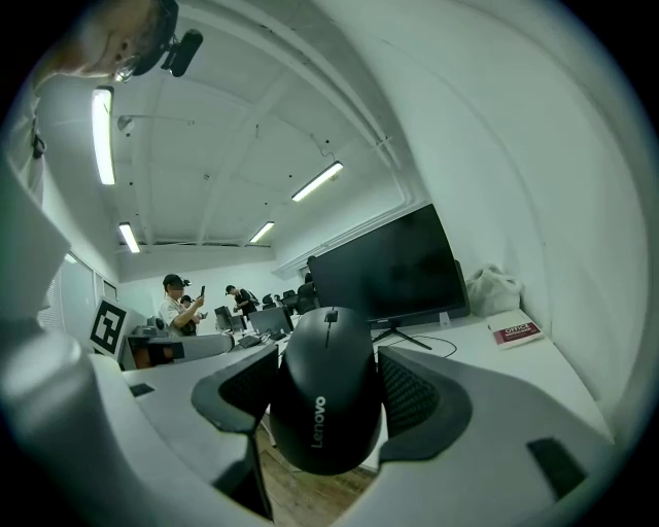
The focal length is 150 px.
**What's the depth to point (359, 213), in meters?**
Looks like 3.392 meters.

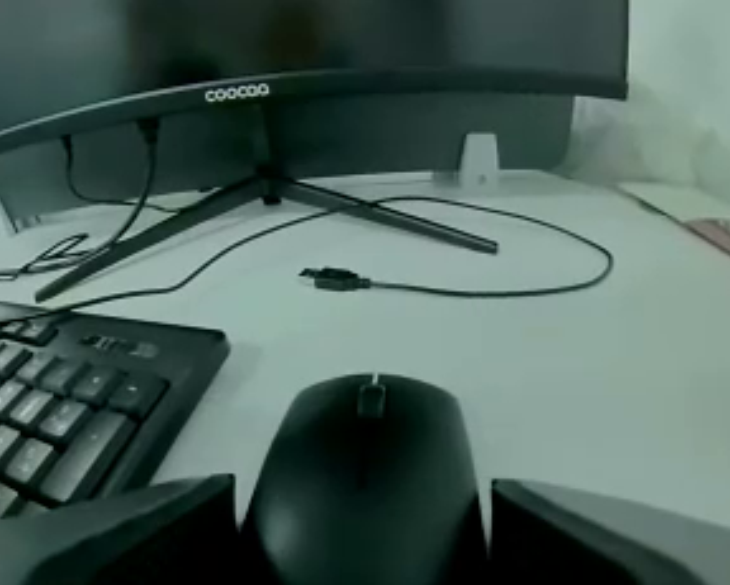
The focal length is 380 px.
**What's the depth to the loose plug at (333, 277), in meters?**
Looks like 0.226 meters.

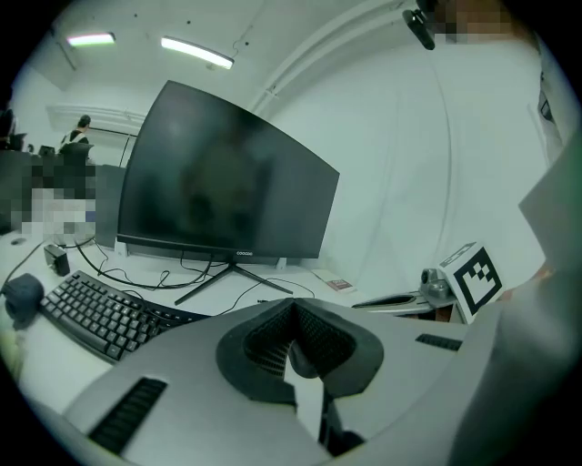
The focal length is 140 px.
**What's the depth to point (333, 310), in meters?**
Looks like 0.080 meters.

